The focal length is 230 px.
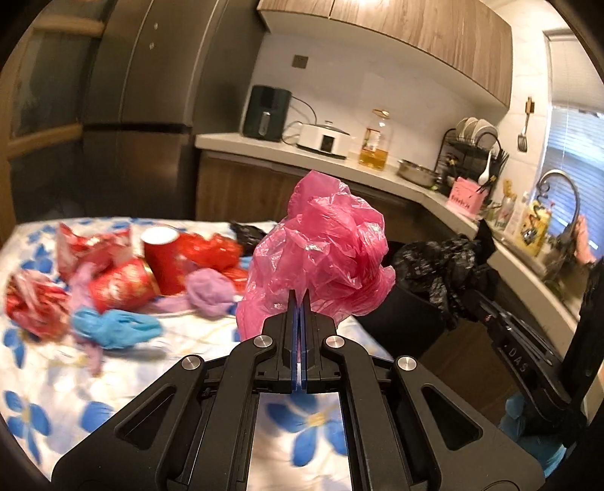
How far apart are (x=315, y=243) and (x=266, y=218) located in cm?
87.3

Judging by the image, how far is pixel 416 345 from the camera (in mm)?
337

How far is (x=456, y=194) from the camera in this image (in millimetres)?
821

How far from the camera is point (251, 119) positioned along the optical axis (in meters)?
1.044

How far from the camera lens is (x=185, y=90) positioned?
2.047 ft

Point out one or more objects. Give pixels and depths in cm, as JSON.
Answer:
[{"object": "dark round bin", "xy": [404, 321], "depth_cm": 32.5}, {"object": "light blue crumpled glove", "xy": [116, 327], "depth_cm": 16.4}, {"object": "crumpled black plastic bag", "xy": [442, 272], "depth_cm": 18.2}, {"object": "crumpled translucent pink plastic bag", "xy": [321, 253], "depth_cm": 11.3}, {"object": "lilac crumpled glove", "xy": [209, 291], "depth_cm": 26.0}]

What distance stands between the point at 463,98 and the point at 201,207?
180.1 centimetres

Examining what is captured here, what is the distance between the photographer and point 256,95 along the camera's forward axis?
3.295 feet

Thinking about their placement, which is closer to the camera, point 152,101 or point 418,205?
point 152,101

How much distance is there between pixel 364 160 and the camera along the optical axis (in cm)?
116.3

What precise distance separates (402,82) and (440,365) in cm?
151.6

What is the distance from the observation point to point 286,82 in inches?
45.72

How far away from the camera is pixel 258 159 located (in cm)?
86.6

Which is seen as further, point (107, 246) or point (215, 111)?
point (215, 111)

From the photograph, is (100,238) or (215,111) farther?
(215,111)

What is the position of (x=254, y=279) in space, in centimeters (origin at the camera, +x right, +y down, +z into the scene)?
(-2.7, 2.3, 13.4)

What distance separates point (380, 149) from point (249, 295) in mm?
1208

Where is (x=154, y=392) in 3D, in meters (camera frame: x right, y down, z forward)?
(-0.045, 0.047, 0.049)
